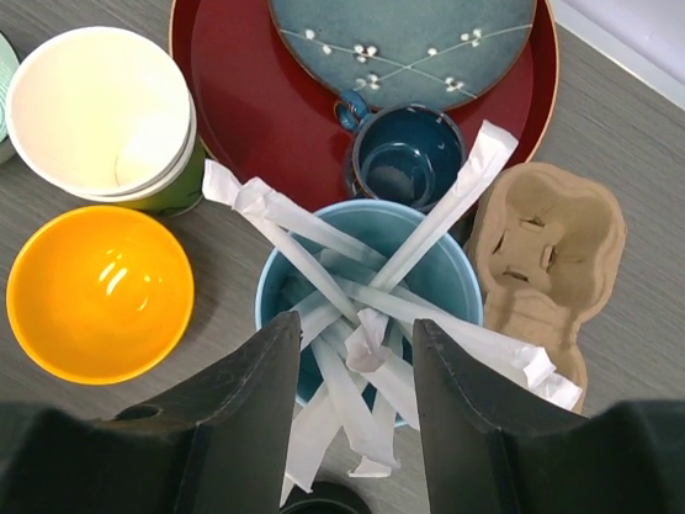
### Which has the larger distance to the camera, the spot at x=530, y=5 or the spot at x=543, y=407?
The spot at x=530, y=5.

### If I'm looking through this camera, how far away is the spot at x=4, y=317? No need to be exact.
About 0.35 meters.

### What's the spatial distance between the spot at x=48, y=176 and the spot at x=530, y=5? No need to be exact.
About 0.36 meters.

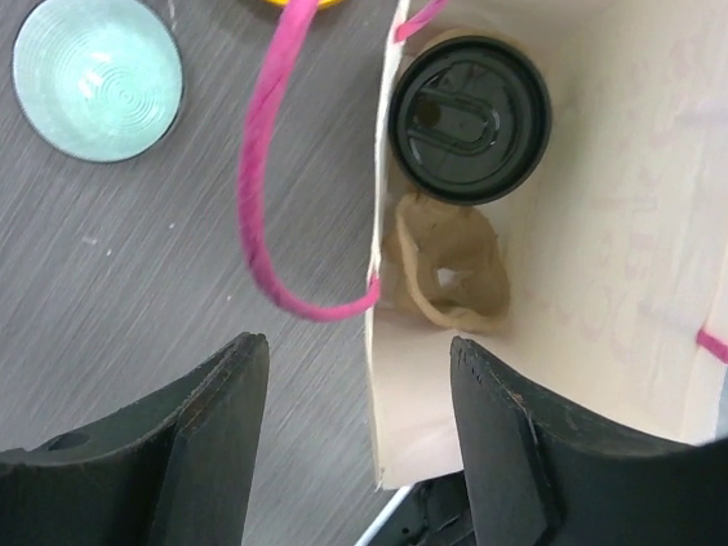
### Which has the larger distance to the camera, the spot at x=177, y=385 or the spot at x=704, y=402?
The spot at x=704, y=402.

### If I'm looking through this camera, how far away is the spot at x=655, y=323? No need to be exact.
About 0.21 meters.

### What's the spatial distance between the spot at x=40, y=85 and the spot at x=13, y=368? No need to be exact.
About 0.23 meters.

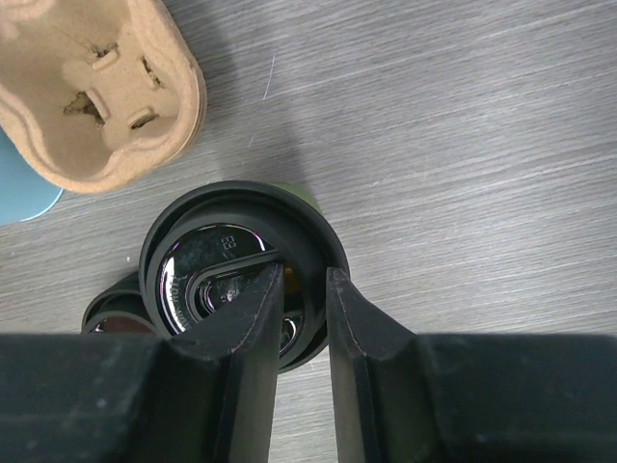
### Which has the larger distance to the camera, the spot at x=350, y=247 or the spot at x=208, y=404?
The spot at x=350, y=247.

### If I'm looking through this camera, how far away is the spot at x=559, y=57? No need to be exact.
About 0.22 meters.

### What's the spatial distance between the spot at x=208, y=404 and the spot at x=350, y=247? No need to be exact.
About 0.21 meters.

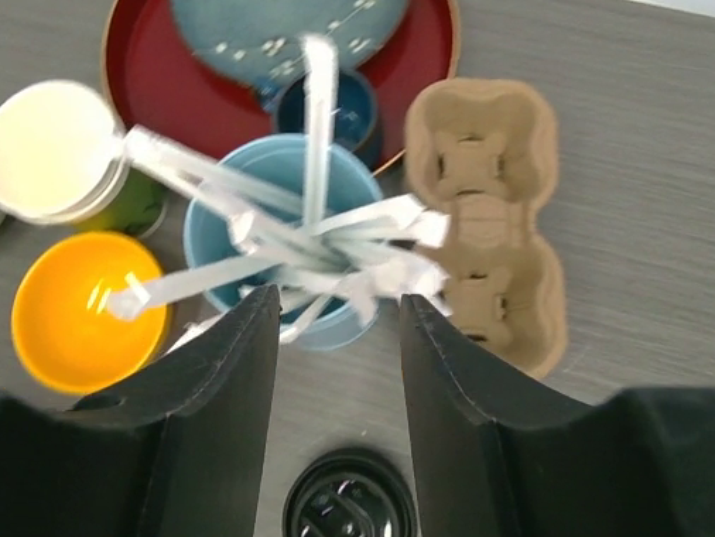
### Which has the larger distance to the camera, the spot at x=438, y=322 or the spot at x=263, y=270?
The spot at x=263, y=270.

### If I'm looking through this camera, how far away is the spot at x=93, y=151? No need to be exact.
About 0.33 meters.

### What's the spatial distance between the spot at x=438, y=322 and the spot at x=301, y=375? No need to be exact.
About 0.32 meters.

